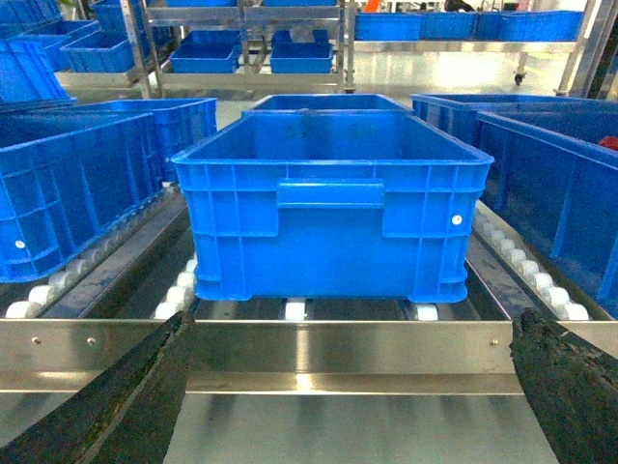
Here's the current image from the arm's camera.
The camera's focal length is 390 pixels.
- more distant: the spot at pixel (13, 384) or the spot at pixel (177, 343): The spot at pixel (13, 384).
- the spot at pixel (462, 288) depth (from camera): 42.9 cm.
- farther one between the spot at pixel (407, 247) and the spot at pixel (48, 278): The spot at pixel (48, 278).
- depth to the spot at pixel (167, 142): 81.9 cm.
- distance the spot at pixel (462, 288) to the spot at pixel (570, 260): 17.8 cm.
